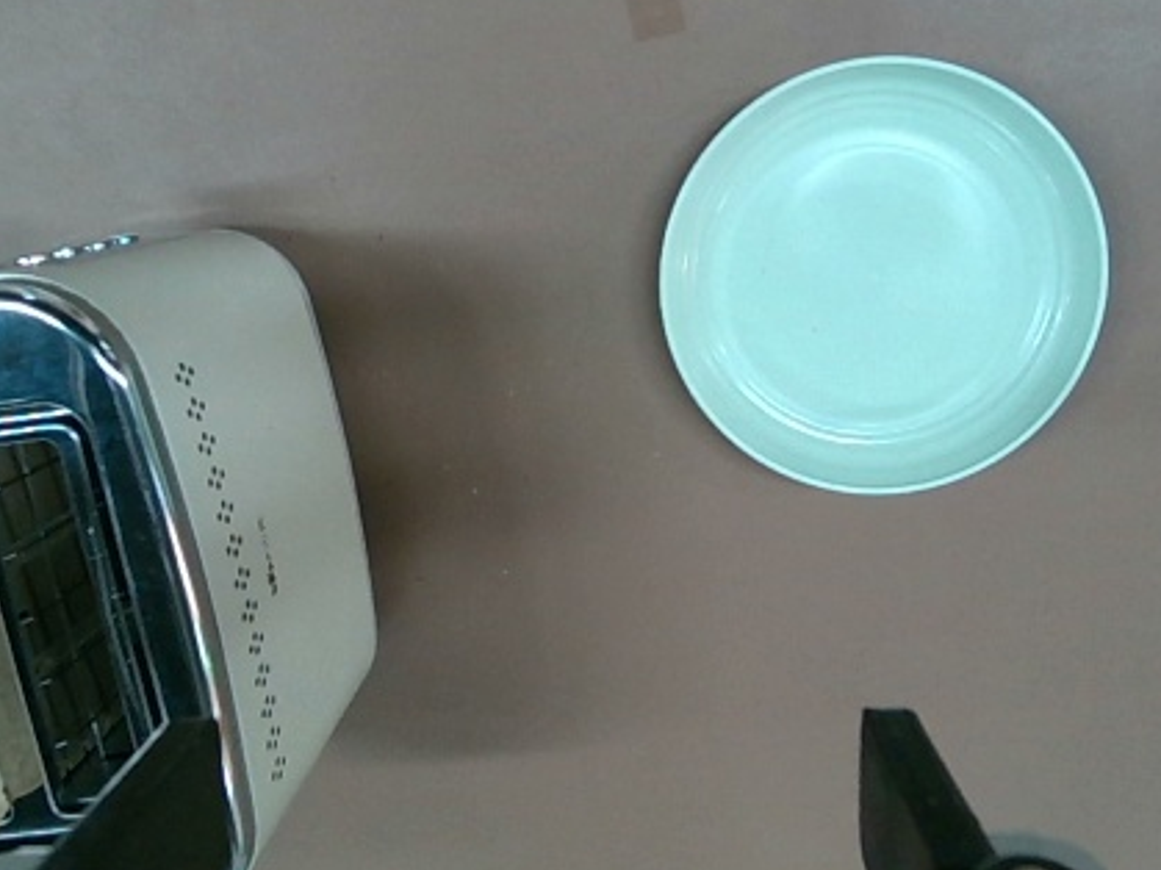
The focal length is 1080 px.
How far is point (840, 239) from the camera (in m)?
0.496
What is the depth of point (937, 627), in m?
0.540
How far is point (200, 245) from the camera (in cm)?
46.0
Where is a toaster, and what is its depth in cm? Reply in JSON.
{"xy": [247, 511], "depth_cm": 40.7}
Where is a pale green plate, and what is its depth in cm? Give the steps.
Position in the image: (882, 272)
Opposite edges: (658, 275), (1109, 275)
Size in pixels = 1109 − 658 = 451 px
True size ≈ 20.4 cm
Depth = focal length × true size ÷ size in pixels = 1080 × 20.4 ÷ 451 = 48.9 cm
